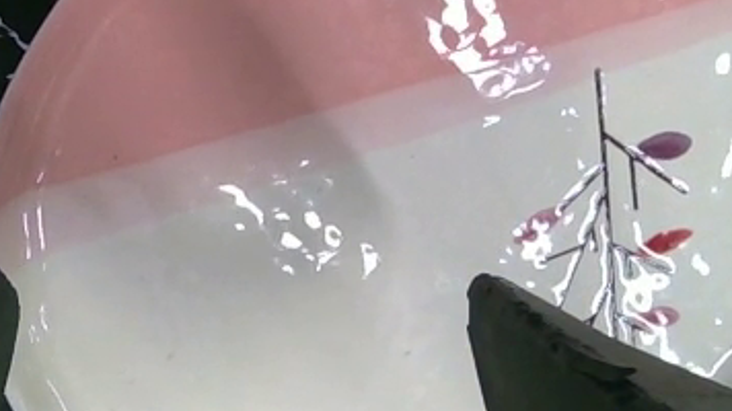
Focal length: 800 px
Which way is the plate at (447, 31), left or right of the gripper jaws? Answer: Right
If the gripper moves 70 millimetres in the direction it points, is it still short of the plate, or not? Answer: No
